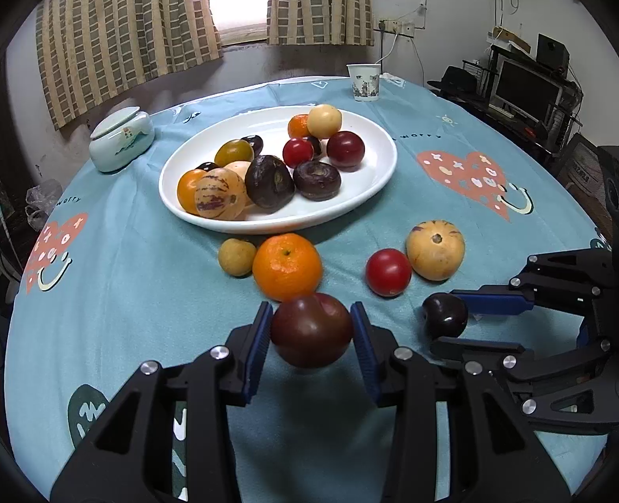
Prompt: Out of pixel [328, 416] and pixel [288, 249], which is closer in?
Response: pixel [328, 416]

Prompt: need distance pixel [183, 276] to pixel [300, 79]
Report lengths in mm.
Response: 601mm

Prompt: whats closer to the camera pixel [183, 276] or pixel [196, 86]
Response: pixel [183, 276]

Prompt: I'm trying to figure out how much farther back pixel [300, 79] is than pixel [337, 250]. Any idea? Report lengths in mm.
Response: 347mm

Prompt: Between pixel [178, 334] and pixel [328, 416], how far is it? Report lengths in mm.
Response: 108mm

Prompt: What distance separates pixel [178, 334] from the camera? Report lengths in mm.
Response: 139mm

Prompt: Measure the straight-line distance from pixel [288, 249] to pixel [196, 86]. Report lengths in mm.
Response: 1069mm

